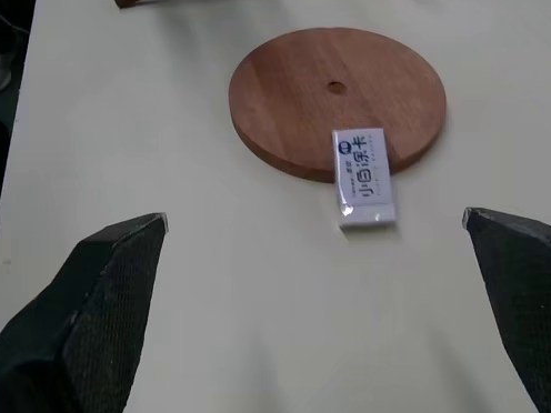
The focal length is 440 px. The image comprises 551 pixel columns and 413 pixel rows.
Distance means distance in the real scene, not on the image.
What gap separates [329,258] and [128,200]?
0.12 m

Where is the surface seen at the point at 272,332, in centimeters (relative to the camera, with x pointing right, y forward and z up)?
(-0.1, 20.4, -5.8)

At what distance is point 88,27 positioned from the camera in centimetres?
34.9

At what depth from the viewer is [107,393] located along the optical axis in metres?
0.07

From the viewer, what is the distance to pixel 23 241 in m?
0.24

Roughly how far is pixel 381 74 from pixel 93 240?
0.832ft

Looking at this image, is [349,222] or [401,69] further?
[401,69]

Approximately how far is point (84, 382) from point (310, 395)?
5.66 inches

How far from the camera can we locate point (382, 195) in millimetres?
229

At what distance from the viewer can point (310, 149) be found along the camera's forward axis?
25.5 centimetres

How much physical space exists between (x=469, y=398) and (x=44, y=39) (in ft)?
1.23

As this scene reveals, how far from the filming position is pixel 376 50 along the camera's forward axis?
304 millimetres

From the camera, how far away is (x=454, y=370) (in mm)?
187

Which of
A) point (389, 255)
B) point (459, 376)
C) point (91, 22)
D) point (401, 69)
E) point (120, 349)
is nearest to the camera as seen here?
point (120, 349)

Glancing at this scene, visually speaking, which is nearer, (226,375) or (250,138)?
(226,375)

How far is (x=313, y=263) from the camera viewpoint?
22.4 centimetres

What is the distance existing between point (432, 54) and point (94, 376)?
1.043ft

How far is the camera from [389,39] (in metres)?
0.31

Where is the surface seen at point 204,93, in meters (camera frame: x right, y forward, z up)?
(-0.048, 0.298, 0.078)

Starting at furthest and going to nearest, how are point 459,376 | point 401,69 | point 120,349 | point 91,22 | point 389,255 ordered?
point 91,22 → point 401,69 → point 389,255 → point 459,376 → point 120,349

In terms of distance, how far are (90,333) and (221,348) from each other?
0.470ft

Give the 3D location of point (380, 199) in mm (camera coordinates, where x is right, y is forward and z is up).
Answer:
(55, 229, 4)

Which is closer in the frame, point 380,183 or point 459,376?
point 459,376
